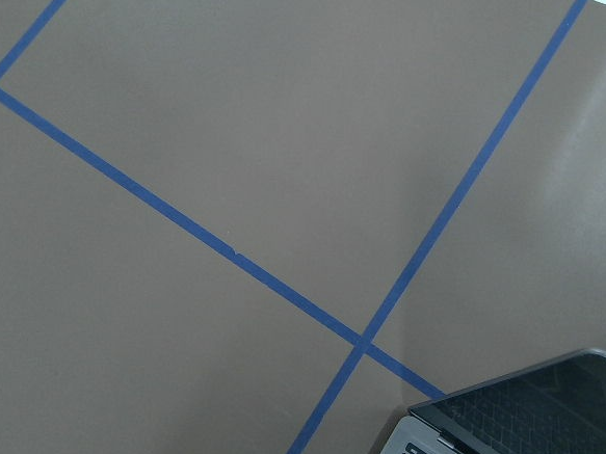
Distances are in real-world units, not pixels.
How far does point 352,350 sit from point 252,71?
0.871 ft

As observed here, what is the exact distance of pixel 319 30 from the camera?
1.474 feet

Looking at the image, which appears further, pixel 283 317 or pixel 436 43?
pixel 436 43

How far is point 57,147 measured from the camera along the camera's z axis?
0.428 meters

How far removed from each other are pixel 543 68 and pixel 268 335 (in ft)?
1.162

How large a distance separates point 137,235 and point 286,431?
0.682 ft

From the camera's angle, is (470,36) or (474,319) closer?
(474,319)

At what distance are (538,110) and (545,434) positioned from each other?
285mm

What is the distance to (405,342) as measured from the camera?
1.351ft

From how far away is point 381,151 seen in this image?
43.5cm

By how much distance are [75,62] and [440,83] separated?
333 millimetres

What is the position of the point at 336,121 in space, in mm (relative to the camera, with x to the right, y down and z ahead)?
(30, -96, 438)

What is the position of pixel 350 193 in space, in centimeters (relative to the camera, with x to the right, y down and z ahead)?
(4.3, -3.0, 42.9)

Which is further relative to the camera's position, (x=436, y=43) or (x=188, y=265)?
(x=436, y=43)

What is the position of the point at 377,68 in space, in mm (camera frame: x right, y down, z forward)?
(69, -147, 446)

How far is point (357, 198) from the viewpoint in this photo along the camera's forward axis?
42.8 centimetres

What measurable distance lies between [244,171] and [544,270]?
0.916 feet

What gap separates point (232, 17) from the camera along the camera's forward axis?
1.473ft

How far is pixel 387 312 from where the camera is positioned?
415 mm

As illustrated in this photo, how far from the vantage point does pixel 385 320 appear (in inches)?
16.29

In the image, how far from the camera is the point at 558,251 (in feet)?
1.399
